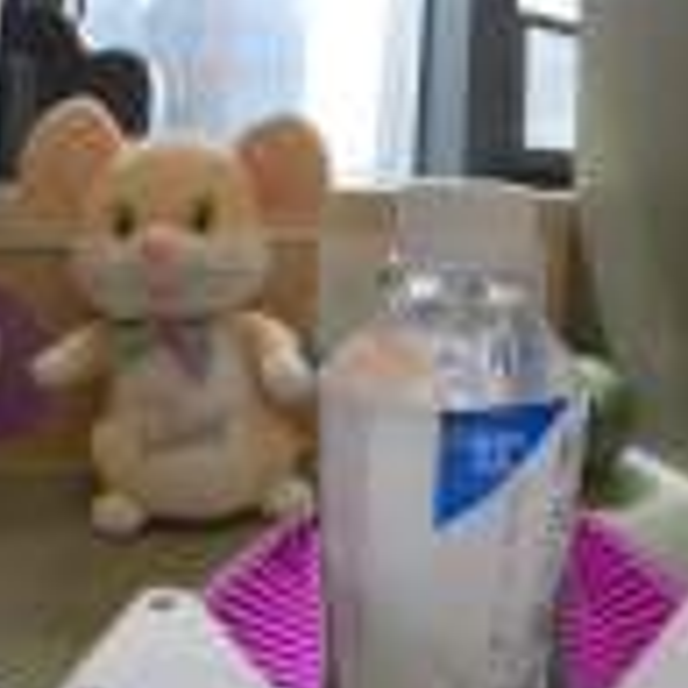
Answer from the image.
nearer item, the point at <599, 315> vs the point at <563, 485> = point at <563, 485>
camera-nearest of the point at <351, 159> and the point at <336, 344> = point at <336, 344>
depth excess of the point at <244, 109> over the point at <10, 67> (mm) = 282
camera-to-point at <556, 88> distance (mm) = 1085
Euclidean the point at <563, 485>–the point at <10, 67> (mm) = 899
